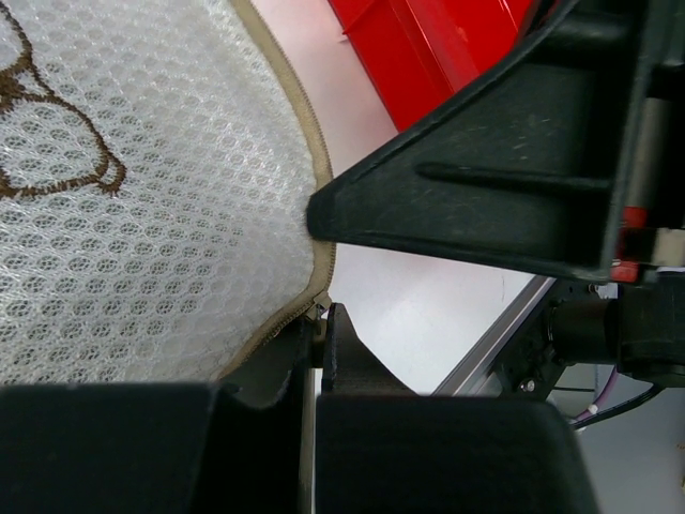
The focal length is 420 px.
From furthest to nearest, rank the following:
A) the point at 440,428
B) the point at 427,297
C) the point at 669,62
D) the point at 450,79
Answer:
1. the point at 427,297
2. the point at 450,79
3. the point at 669,62
4. the point at 440,428

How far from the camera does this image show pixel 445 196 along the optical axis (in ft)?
0.374

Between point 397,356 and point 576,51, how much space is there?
0.254 meters

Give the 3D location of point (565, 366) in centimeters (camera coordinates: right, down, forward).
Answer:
(23.1, 11.1, 42.3)

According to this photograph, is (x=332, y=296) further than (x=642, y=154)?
Yes

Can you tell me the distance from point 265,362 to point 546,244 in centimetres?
7.9

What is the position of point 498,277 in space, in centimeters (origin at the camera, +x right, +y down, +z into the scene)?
(15.4, 1.8, 40.6)

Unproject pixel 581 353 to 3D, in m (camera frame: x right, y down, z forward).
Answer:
(0.229, 0.090, 0.391)

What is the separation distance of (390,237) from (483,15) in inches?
18.13

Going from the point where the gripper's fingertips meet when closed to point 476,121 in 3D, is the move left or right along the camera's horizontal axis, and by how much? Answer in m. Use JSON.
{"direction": "right", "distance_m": 0.043}

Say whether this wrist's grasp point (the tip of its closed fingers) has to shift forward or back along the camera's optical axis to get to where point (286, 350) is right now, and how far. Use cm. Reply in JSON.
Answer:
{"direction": "back", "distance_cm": 5.4}

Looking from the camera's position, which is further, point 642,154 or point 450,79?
point 450,79

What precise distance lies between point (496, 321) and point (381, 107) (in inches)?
8.85

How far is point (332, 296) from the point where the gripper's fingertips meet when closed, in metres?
0.149

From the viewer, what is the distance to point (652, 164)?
107mm

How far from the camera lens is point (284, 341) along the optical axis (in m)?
0.102

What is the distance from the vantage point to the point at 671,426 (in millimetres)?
577

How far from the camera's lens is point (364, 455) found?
1.12 inches

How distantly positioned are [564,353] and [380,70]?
31.8 cm

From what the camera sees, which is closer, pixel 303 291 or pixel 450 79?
pixel 303 291

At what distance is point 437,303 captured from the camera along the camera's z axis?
0.354 meters

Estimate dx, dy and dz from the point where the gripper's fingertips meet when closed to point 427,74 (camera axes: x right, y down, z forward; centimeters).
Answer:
(6.7, -14.9, 14.4)

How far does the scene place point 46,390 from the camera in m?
0.032

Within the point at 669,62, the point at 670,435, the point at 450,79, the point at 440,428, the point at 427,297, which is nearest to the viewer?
the point at 440,428

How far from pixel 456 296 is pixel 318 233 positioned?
0.895 feet

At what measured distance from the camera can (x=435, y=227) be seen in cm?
11.5

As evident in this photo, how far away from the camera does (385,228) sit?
0.117 metres
